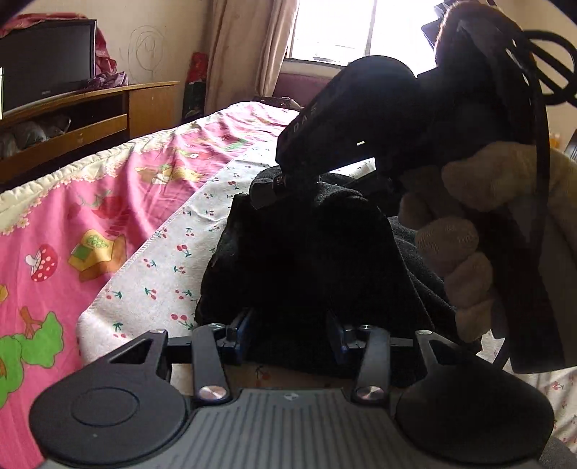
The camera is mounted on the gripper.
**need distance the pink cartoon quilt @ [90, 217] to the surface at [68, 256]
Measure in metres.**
0.076m

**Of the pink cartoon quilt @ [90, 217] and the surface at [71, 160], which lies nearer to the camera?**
the pink cartoon quilt @ [90, 217]

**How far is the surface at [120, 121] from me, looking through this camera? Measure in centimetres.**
84.1cm

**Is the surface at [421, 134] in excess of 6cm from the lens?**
yes

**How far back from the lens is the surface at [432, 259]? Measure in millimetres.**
101mm

